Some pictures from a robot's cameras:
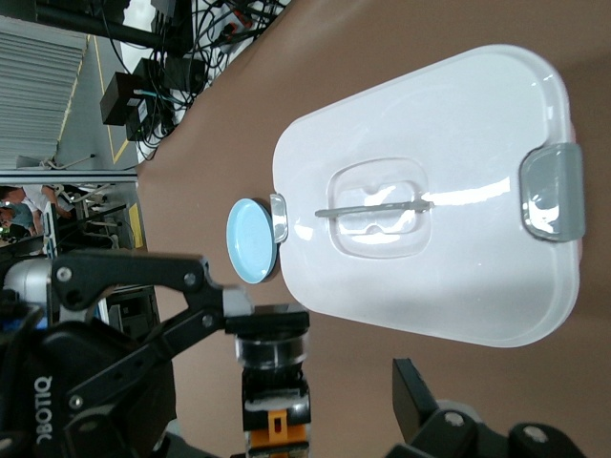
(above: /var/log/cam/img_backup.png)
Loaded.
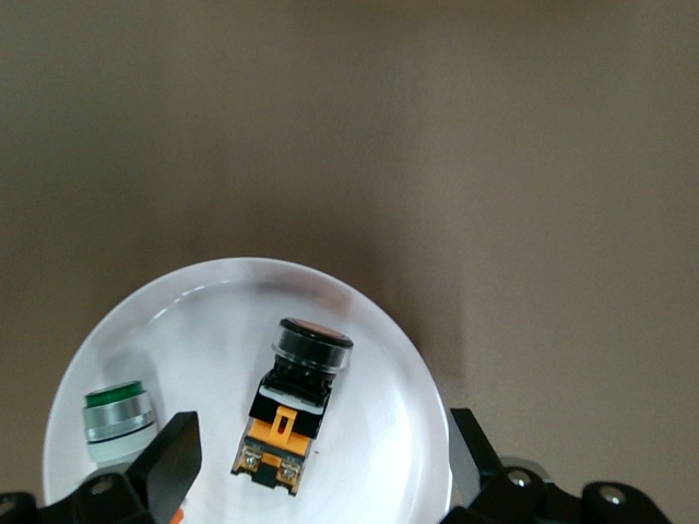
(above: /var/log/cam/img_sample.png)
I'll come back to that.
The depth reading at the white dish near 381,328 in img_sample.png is 7.7 in.
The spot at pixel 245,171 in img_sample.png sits 8.5 in from the camera.
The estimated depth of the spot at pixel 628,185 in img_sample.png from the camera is 8.3 in.
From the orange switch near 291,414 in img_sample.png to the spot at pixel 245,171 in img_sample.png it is 4.8 in.
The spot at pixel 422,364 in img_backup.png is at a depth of 20.3 in.
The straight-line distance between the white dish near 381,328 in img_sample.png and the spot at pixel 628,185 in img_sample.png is 5.6 in.
